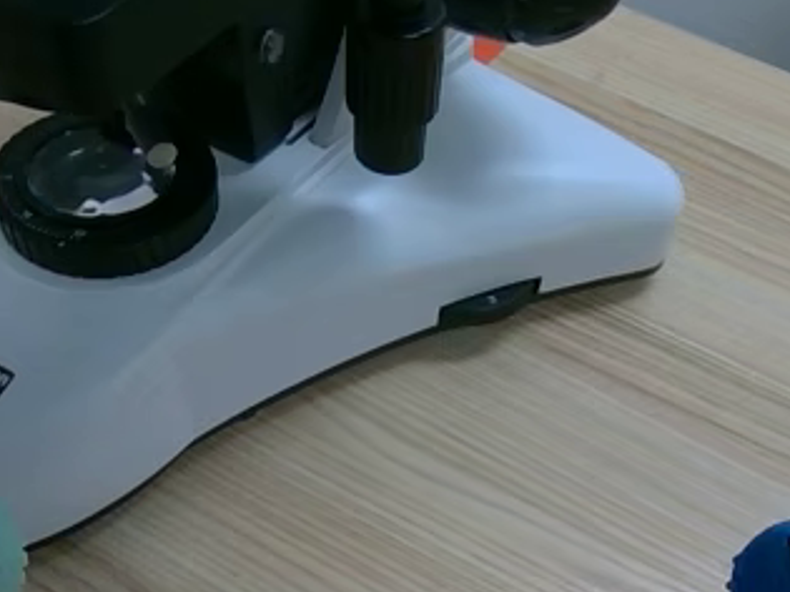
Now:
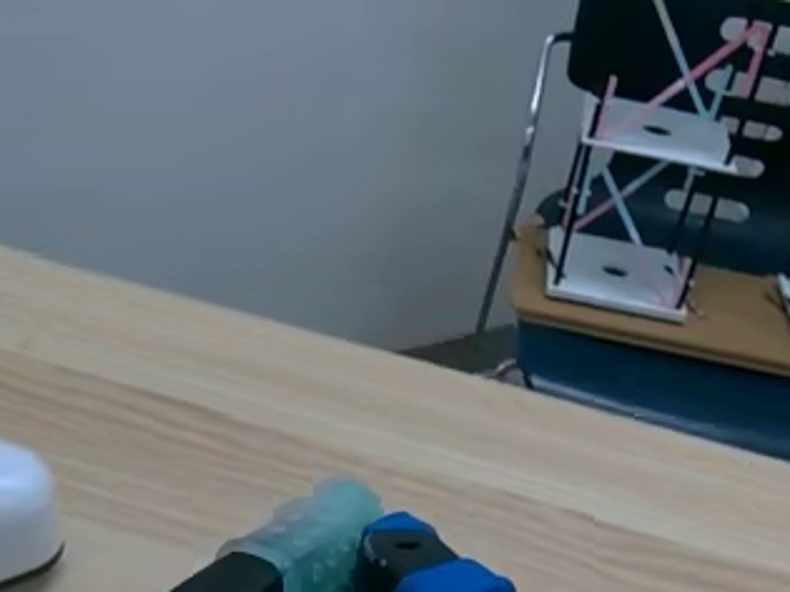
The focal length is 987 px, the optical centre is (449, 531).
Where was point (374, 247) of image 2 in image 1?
[768, 38]
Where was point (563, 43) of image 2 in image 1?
out of view
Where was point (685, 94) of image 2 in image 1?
out of view
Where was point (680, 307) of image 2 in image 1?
out of view
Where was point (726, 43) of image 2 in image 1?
out of view
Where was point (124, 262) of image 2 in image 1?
hidden
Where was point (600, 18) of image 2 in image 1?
out of view
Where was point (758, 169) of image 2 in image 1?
out of view
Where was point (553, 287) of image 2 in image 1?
out of view
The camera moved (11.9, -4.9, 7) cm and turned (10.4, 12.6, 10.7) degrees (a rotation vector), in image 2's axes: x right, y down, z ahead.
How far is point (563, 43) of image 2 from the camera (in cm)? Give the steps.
Same point in image 1: out of view, so can't triangulate
Depth ≈ 112.6 cm
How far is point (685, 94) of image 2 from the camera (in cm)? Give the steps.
Same point in image 1: out of view, so can't triangulate
Depth ≈ 102.9 cm
